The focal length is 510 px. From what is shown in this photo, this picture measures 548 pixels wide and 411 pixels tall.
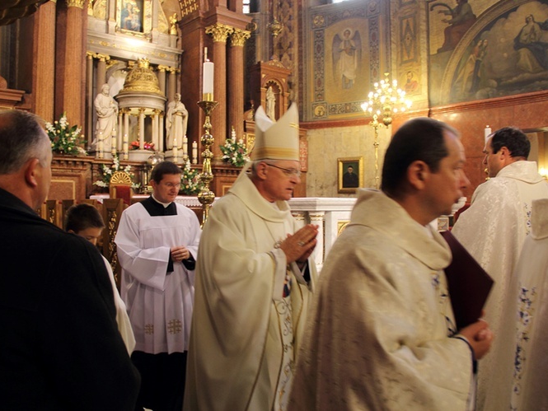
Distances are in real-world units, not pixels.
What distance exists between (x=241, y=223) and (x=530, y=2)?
1231 cm

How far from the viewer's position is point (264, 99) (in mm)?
14936

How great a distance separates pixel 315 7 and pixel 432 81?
4.42 metres

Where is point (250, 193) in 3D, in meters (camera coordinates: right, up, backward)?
(-0.14, 0.07, -2.99)

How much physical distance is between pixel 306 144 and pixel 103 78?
20.3ft

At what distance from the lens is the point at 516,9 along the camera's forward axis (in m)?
12.5

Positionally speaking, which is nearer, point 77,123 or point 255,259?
point 255,259

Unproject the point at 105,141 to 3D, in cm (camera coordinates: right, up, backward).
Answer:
(-397, 152, -1191)

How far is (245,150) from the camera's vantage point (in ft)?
44.5

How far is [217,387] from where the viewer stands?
266cm

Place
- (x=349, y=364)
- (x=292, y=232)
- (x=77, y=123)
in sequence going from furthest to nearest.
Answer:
(x=77, y=123)
(x=292, y=232)
(x=349, y=364)

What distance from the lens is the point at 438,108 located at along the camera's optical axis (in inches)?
536

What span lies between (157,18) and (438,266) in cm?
1428

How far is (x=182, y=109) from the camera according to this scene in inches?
516

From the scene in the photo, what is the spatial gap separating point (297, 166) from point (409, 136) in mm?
1486

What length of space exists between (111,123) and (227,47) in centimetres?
433

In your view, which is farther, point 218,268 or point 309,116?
point 309,116

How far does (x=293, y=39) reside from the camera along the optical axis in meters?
15.8

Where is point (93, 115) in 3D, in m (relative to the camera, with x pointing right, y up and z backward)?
(-4.61, 2.30, -12.90)

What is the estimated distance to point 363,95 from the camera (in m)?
14.8

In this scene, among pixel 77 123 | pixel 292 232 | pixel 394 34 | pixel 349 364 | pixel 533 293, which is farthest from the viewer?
pixel 394 34

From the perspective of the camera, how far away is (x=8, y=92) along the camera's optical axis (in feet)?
35.1
